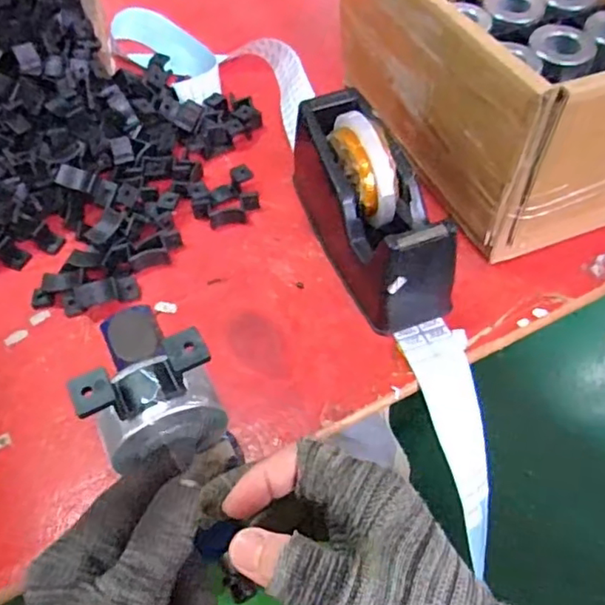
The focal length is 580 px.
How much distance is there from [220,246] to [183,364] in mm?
279

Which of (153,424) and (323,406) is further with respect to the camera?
(323,406)

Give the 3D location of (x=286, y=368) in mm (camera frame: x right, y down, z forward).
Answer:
(-13, 53, 463)

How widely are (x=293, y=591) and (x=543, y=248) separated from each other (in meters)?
0.394

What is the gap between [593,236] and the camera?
519mm

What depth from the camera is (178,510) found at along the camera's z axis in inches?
10.10

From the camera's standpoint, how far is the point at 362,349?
1.544ft

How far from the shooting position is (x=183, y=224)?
1.816ft

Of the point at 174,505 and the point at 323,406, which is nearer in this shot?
the point at 174,505

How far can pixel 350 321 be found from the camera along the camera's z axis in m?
0.487

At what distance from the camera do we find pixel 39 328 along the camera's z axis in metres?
0.496

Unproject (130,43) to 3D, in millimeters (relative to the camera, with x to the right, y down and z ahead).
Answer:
(-210, -316, 712)

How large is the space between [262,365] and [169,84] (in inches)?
13.80

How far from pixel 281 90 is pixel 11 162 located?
0.964ft

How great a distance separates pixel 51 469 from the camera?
42.7cm

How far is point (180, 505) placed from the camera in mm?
258

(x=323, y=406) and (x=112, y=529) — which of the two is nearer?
(x=112, y=529)

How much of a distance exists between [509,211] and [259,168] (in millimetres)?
259

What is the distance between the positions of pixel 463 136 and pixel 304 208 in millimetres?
164

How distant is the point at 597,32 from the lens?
1.866 feet

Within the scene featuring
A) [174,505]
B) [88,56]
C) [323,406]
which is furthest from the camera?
[88,56]

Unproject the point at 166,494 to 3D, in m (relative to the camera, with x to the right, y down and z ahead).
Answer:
(-0.061, 0.086, 0.261)

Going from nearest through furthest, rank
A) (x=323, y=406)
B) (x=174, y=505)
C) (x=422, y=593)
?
(x=422, y=593) → (x=174, y=505) → (x=323, y=406)
